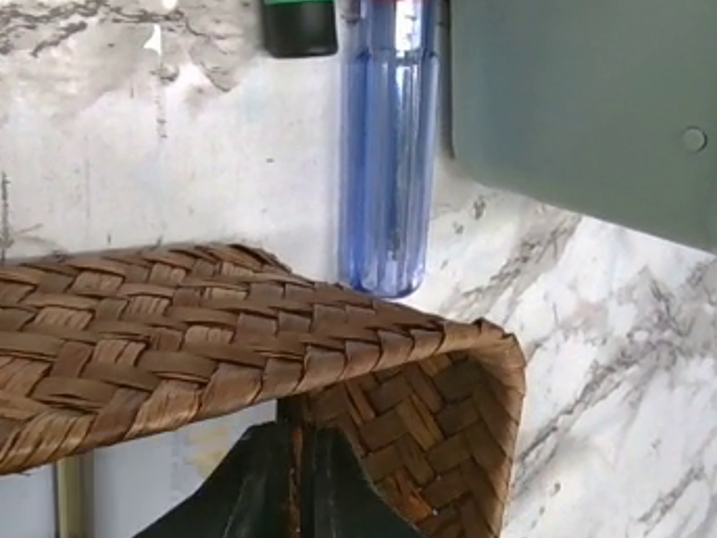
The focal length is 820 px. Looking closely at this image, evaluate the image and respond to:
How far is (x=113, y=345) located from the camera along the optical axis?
0.123 m

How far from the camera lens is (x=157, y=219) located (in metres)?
0.189

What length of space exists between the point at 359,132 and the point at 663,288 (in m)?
0.265

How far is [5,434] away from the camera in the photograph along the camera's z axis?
0.298ft

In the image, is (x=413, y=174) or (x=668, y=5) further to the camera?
(x=413, y=174)

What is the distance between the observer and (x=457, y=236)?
0.921ft

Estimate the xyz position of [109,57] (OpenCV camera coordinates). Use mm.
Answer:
(-52, -44, 173)

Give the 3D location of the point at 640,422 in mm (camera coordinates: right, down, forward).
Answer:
(156, 85, 451)

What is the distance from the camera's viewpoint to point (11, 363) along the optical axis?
0.362 ft

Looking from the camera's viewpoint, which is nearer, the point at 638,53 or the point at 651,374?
the point at 638,53

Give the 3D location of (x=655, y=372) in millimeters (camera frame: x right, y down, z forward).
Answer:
(163, 57, 450)

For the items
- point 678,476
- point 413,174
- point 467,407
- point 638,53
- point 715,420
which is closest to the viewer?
point 467,407

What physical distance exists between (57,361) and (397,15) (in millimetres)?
136

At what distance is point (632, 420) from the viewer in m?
0.439

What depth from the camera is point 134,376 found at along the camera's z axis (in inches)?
4.41

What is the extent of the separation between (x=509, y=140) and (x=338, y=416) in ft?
0.315

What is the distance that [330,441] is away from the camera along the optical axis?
130mm

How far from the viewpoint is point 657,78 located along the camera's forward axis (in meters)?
0.198

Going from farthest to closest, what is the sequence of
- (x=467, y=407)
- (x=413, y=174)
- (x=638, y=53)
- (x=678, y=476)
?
(x=678, y=476)
(x=413, y=174)
(x=638, y=53)
(x=467, y=407)

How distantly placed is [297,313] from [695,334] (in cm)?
39.3

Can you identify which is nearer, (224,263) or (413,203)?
(224,263)

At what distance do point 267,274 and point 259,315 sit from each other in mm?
38

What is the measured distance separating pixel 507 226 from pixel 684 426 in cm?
27.9
